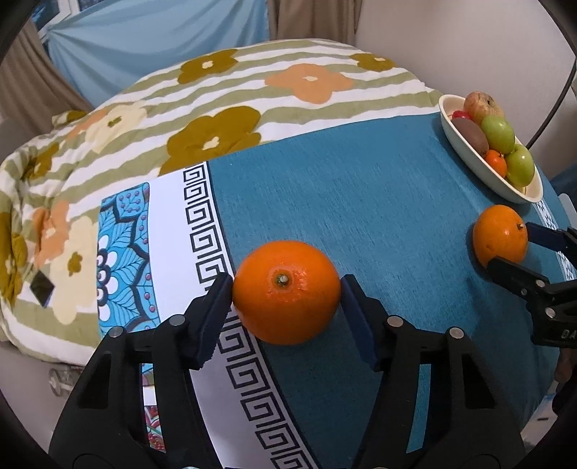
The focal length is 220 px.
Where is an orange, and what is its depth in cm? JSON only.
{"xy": [287, 285], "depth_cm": 9.4}
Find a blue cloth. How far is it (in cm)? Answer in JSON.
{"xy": [383, 194], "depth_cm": 17.4}
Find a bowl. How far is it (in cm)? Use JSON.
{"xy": [449, 103], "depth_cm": 22.1}
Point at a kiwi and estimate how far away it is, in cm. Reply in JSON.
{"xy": [467, 131], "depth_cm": 17.0}
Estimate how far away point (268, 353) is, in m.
0.12
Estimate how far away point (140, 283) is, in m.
0.14
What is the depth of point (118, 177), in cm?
46.0
